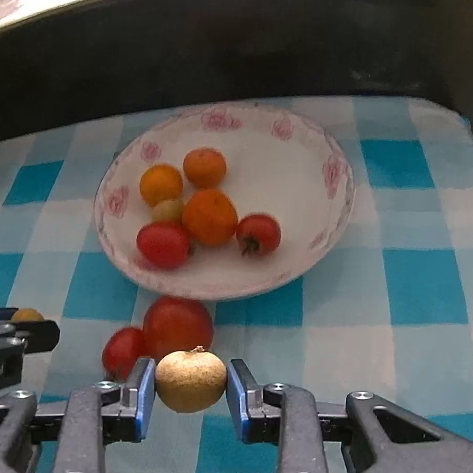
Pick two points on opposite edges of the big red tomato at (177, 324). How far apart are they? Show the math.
True size ~ 3.9 cm
Endpoints: (143, 332), (210, 317)
Size in the image = sqrt((210 - 143)**2 + (332 - 317)**2) = 69 px
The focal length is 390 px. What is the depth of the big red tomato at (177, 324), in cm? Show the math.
Depth = focal length * true size / size in the image = 390 * 3.9 / 69 = 22.0 cm
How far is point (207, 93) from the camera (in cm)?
33.9
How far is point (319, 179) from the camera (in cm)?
26.5
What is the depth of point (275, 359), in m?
0.224
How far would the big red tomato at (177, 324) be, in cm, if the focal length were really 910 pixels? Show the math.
Depth = focal length * true size / size in the image = 910 * 3.9 / 69 = 51.4 cm
